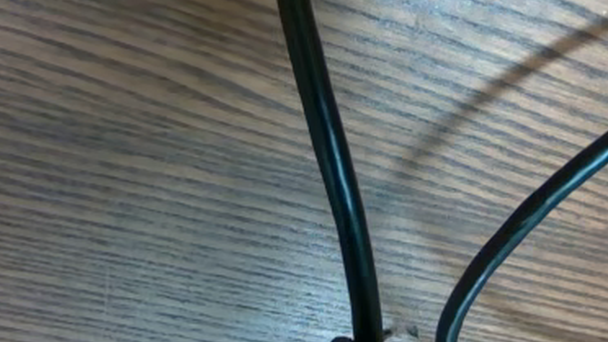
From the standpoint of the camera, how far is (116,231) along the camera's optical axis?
0.149 m

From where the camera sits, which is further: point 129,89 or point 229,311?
point 229,311

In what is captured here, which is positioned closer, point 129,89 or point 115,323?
point 129,89

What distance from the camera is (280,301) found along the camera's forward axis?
0.156m

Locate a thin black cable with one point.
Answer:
(316, 130)

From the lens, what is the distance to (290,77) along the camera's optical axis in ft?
0.440

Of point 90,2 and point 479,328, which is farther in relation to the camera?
point 479,328

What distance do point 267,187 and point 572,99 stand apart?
8.5cm

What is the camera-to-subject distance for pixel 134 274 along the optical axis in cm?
15.4

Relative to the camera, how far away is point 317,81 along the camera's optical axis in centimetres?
8.9

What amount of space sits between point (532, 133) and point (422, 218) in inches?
1.49

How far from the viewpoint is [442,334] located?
0.497 feet

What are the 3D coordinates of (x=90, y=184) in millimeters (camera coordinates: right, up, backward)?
(-54, -3, -145)

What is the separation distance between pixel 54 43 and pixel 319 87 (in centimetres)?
7.6

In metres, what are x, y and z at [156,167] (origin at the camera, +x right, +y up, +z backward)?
(-0.037, 0.001, -0.143)

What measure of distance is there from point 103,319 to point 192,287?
2.7 cm

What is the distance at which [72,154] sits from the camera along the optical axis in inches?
5.60

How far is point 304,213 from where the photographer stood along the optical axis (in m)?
0.146
